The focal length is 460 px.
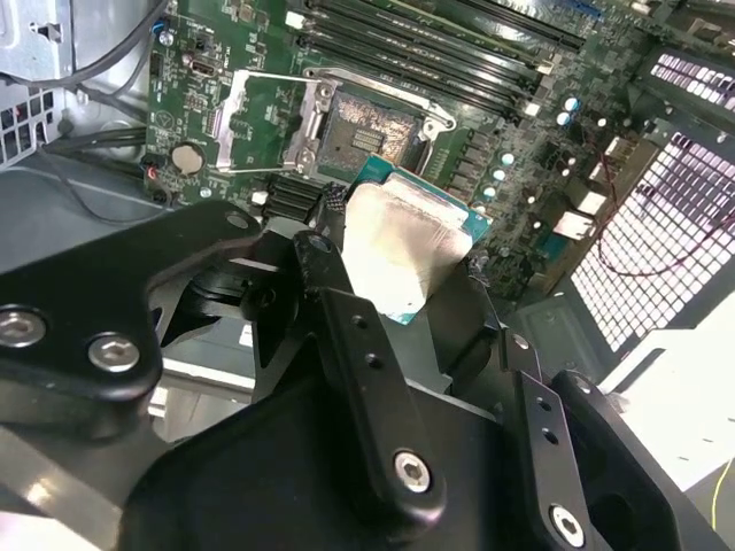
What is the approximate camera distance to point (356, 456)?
63 millimetres

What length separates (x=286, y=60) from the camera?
27.7 cm

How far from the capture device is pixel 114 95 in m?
0.304

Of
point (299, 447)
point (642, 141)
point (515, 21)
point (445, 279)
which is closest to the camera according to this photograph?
point (299, 447)

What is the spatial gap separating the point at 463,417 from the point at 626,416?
0.683 feet

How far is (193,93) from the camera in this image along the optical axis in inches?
11.39

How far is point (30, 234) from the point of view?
267 mm

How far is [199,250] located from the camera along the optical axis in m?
0.088

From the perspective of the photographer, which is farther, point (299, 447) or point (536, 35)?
point (536, 35)

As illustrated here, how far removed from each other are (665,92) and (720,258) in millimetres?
101

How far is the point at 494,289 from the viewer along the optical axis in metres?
0.375

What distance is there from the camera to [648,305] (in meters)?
0.247

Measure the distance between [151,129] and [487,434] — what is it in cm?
30.3

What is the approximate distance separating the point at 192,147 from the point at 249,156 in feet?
0.124

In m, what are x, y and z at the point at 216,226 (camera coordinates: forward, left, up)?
(0.097, 0.032, 0.010)

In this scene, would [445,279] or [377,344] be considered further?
[445,279]

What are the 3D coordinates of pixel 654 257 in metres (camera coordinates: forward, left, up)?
(0.251, -0.160, 0.009)

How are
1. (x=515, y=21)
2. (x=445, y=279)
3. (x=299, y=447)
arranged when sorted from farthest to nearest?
1. (x=515, y=21)
2. (x=445, y=279)
3. (x=299, y=447)

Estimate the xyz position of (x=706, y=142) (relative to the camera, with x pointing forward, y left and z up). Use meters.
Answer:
(0.236, -0.179, 0.069)

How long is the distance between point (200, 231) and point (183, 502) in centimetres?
5.5

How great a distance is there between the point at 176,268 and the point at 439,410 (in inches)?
2.13

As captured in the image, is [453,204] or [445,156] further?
[445,156]

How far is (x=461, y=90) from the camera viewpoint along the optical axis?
0.283 m
